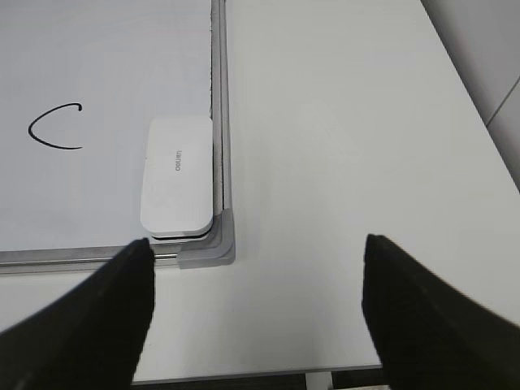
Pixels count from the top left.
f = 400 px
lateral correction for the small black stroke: Left by 18.7 cm
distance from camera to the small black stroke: 43.6 cm
